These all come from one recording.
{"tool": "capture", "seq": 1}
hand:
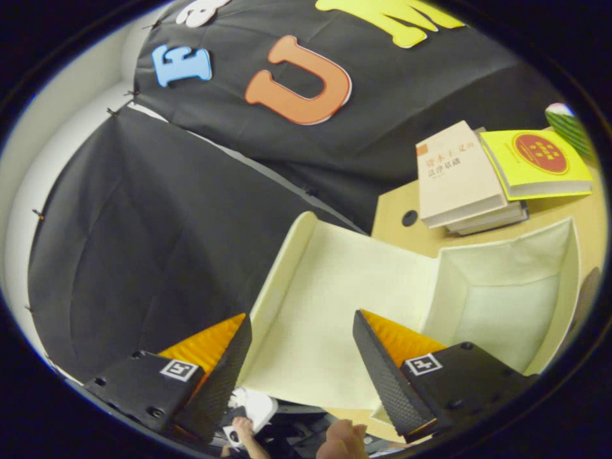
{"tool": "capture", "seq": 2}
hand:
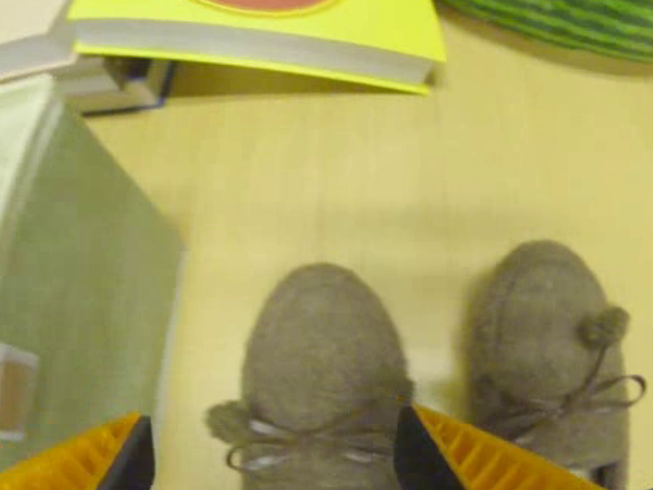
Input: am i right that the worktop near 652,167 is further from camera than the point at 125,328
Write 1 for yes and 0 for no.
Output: 1
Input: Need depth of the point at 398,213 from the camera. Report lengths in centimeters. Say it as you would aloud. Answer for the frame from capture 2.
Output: Thirty-one centimetres
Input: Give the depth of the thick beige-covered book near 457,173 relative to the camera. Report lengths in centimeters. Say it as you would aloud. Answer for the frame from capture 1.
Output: Thirty-one centimetres
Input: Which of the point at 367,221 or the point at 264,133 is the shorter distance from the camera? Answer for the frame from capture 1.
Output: The point at 264,133
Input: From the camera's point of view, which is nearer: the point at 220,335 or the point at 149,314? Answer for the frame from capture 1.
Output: The point at 220,335
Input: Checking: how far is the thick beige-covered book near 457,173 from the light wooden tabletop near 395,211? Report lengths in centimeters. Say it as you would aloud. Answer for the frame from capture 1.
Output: Thirty-two centimetres
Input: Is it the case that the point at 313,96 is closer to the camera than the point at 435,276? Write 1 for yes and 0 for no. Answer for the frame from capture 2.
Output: 0
